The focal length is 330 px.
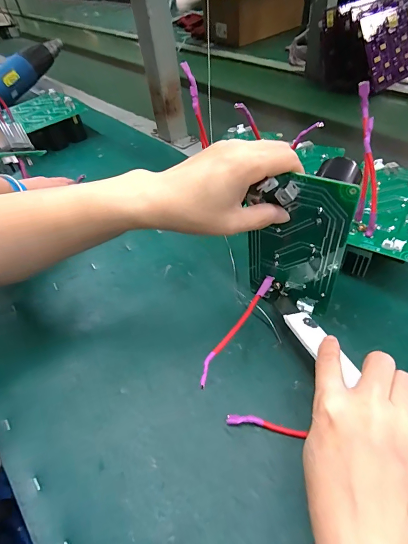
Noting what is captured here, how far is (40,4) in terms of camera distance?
209.5cm

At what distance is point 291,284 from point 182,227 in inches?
5.21

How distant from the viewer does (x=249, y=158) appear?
0.20 metres

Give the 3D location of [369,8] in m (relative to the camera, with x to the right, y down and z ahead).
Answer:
(0.351, -0.559, 0.649)

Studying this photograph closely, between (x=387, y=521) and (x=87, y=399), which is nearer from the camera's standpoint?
(x=387, y=521)

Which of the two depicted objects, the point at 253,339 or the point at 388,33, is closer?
the point at 253,339

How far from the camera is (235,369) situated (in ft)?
0.97

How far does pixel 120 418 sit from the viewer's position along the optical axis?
0.28 m

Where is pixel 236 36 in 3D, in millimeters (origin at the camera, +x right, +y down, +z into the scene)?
(103, -744, 989)

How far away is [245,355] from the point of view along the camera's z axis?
0.30m

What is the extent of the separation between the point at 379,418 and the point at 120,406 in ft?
0.67

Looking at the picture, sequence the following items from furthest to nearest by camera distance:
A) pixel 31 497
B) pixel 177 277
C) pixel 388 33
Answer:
pixel 388 33
pixel 177 277
pixel 31 497

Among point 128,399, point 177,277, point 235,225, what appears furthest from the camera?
point 177,277

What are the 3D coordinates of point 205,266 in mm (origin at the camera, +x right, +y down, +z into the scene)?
(2, -6, 377)

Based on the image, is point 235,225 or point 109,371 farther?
point 109,371

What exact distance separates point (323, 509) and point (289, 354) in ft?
0.46

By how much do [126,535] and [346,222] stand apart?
0.837ft

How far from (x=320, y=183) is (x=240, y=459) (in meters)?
0.20

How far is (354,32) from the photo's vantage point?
629 millimetres

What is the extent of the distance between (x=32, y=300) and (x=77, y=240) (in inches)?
6.44

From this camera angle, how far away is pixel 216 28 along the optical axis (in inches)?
38.55

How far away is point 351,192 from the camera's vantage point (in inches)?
7.97

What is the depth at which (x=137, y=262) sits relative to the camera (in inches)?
15.42
